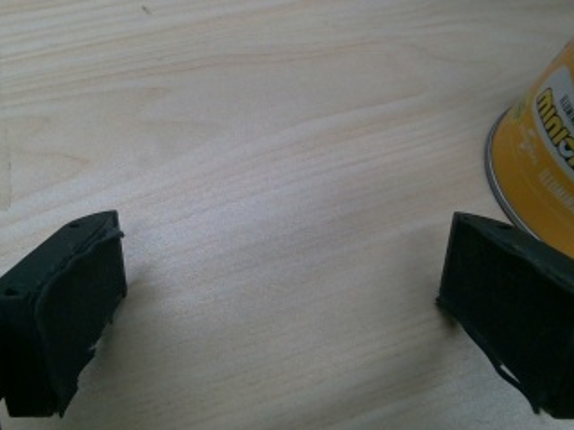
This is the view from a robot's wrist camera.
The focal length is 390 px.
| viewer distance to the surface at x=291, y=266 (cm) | 10.7 |
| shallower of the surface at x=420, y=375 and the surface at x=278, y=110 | surface at x=420, y=375 |
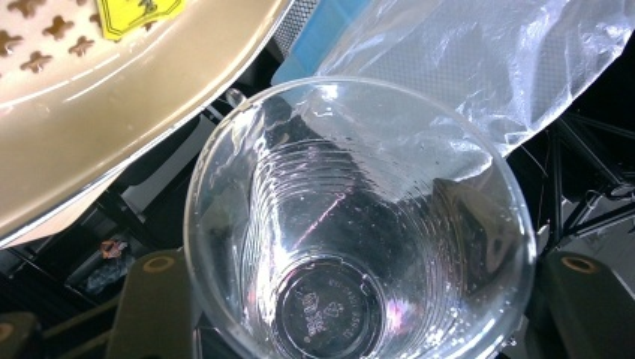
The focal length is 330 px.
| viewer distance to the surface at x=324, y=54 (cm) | 21.9 |
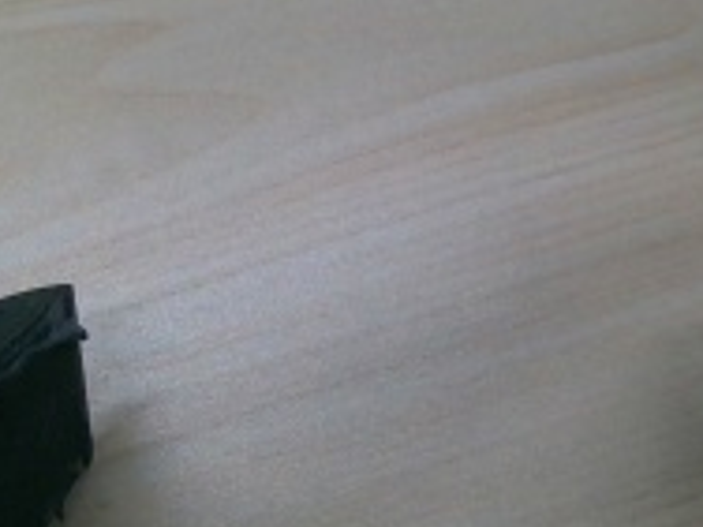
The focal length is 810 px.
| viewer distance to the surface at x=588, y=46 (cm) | 13.8 |
